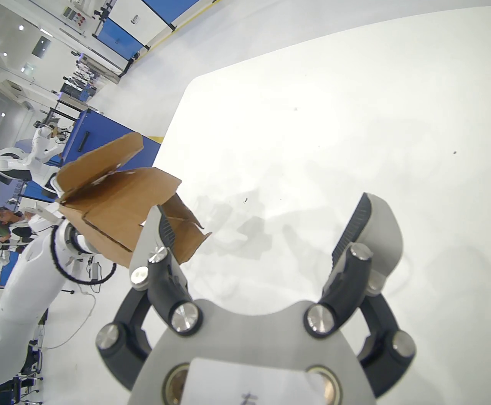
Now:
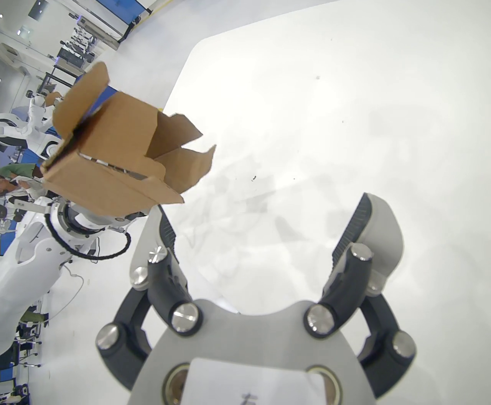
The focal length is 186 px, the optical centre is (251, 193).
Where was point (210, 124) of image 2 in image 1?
[205, 153]
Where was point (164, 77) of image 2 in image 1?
[163, 107]
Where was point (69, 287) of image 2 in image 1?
[71, 320]
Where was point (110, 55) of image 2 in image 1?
[111, 89]
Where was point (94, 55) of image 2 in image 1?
[96, 89]
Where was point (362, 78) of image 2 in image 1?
[332, 108]
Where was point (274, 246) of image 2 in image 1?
[266, 262]
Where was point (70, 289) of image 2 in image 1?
[72, 322]
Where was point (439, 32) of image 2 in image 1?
[396, 62]
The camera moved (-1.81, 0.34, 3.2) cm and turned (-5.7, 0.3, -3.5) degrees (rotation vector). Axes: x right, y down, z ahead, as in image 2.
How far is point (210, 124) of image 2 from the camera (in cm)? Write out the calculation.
Same point in image 1: (205, 153)
Lens distortion: small
With the camera's turn undone = (205, 153) rotated by (5.7, -0.3, 3.5) degrees = (206, 130)
Shift in y = 130 - 124 = 6 px, too small to triangulate
Estimated depth: about 44.9 cm
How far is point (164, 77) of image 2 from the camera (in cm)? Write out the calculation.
Same point in image 1: (163, 107)
Lens distortion: small
With the camera's turn undone = (163, 107) rotated by (5.7, -0.3, 3.5) degrees = (163, 77)
Shift in x = 163 - 164 = -1 px, too small to triangulate
Estimated depth: about 247.2 cm
